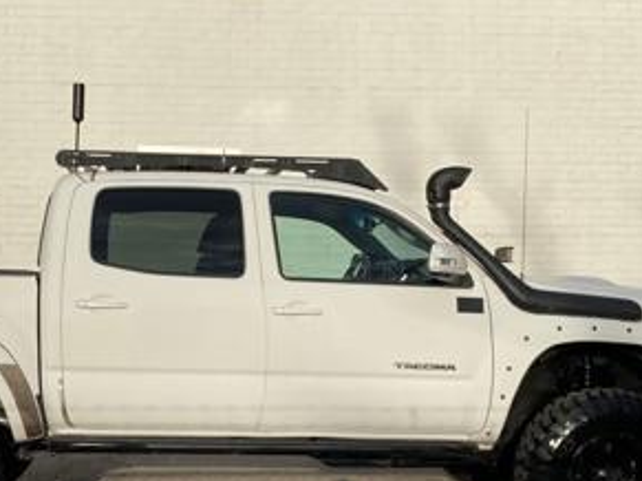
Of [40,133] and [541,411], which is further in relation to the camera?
[40,133]

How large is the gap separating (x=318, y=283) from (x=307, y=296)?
0.31ft

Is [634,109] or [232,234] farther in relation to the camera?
[634,109]

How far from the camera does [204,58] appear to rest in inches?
468

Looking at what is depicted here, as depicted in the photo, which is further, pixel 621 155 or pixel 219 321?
pixel 621 155

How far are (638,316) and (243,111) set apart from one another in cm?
697

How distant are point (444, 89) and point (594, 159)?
1.96 m

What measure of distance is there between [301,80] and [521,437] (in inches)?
281

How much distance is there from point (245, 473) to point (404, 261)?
2636 millimetres

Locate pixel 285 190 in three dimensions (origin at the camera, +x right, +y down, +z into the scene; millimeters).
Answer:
(-193, -262, 5663)

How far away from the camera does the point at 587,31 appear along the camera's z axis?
12.7m

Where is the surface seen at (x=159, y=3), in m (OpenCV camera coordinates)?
(-1.80, -2.63, 11.82)

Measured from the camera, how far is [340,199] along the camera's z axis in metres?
5.70

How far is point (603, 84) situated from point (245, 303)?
8425 mm

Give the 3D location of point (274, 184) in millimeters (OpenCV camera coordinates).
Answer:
(-252, -298, 5673)

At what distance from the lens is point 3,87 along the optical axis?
11.5m

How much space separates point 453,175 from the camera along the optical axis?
5875mm

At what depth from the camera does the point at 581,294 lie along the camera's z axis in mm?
5793

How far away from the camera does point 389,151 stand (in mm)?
12319

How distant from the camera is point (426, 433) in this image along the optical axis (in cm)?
558

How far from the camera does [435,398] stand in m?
5.54
